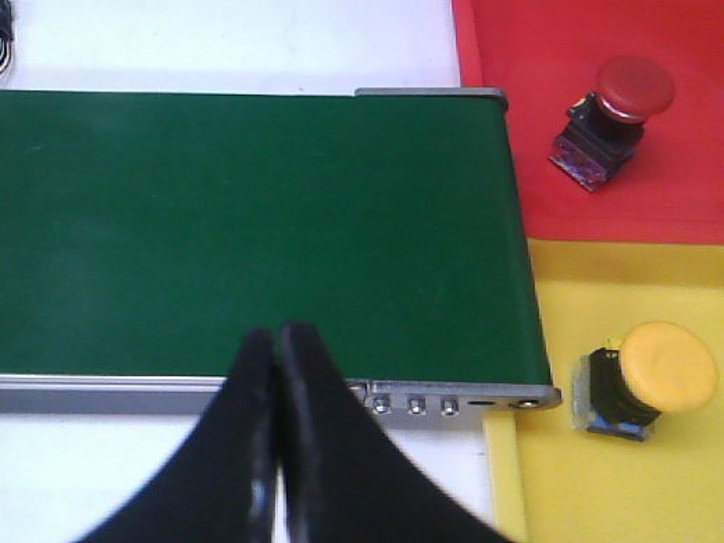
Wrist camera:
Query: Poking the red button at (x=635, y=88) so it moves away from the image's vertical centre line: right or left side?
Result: left
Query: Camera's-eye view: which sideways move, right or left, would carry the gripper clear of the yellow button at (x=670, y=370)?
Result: left
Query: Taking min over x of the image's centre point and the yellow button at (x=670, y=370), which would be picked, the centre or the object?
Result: the centre
